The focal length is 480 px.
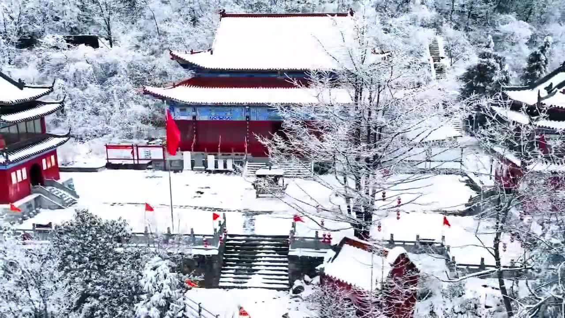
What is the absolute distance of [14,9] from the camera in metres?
42.9

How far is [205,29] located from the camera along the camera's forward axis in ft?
140

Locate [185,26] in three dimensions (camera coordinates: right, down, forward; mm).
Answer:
(-8790, -12033, 43094)

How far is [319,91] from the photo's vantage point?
12.5m

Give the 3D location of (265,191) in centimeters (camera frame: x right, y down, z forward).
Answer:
(-78, 143, 2119)

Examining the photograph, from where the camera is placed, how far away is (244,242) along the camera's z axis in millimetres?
17531

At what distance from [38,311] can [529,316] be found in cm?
1131

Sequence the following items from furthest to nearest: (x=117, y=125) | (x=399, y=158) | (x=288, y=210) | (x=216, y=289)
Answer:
(x=117, y=125) > (x=288, y=210) > (x=216, y=289) > (x=399, y=158)

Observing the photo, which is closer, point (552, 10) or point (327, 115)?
point (327, 115)

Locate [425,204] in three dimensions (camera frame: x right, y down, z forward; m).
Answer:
(3.39, 1.07, 11.27)

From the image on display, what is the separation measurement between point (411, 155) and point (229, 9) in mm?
37109

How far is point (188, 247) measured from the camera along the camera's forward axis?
1644 cm

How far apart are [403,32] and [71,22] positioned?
31.2 m

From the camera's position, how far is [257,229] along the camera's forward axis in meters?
18.3

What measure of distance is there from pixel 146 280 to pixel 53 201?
12301 millimetres

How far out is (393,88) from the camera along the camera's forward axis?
11633 millimetres

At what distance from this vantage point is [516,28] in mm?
44344

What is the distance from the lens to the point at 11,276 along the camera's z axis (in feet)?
41.3

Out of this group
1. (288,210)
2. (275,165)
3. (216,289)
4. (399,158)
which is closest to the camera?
(399,158)

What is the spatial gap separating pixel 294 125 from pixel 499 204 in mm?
5487

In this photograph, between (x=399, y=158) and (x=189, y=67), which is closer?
(x=399, y=158)

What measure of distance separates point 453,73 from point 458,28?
33.4 feet

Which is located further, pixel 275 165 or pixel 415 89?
pixel 275 165
